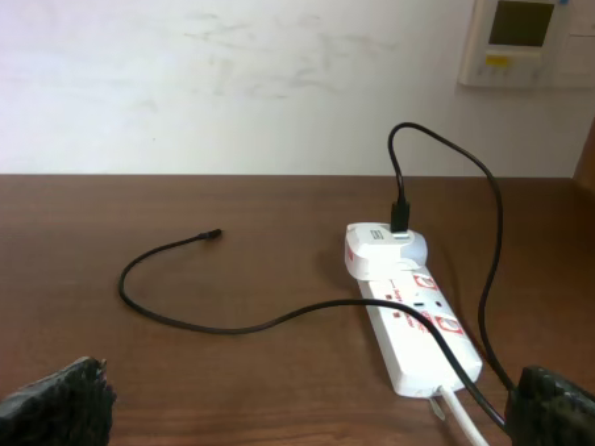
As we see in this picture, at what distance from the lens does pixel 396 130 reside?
61.0cm

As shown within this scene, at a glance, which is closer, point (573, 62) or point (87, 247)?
point (87, 247)

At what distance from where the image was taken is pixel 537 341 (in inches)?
13.72

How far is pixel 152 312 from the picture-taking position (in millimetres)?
357

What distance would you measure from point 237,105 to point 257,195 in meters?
0.122

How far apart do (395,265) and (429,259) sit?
10.5 cm

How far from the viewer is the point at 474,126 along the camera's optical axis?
0.623 m

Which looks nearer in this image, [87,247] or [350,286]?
[350,286]

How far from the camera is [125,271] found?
405mm

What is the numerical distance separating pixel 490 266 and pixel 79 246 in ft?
1.397

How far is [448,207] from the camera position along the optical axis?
0.565 metres

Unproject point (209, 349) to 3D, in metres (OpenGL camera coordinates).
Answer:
(-0.066, -0.096, -0.326)

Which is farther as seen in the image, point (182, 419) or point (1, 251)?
point (1, 251)

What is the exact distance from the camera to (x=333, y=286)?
1.319ft

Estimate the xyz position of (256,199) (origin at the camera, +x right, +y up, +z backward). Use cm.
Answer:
(-5.2, 3.0, -55.2)

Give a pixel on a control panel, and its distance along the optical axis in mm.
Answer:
(521, 29), 545 mm

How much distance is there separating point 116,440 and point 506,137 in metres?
0.628

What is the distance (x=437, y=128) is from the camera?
24.32 inches

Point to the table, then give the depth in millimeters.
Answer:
(232, 274), 410 millimeters
